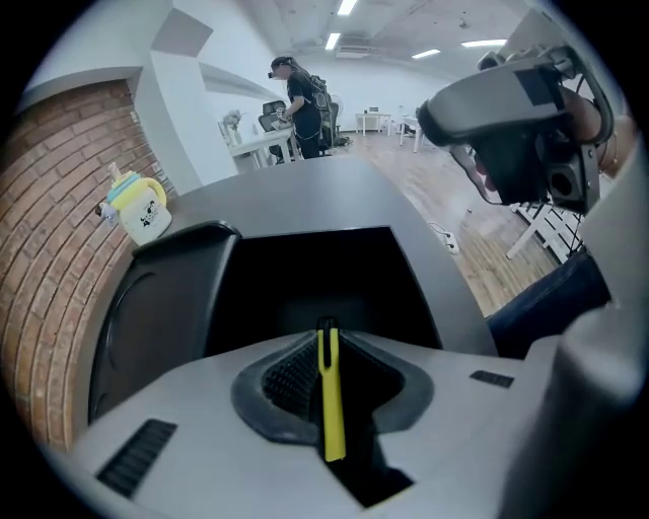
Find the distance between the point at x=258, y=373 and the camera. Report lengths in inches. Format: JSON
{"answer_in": 2.0}

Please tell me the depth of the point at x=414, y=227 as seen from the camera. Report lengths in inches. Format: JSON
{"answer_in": 7.4}

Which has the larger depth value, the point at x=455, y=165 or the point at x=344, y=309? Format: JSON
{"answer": "point at x=455, y=165"}

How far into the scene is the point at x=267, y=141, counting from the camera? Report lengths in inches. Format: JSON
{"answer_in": 40.4}

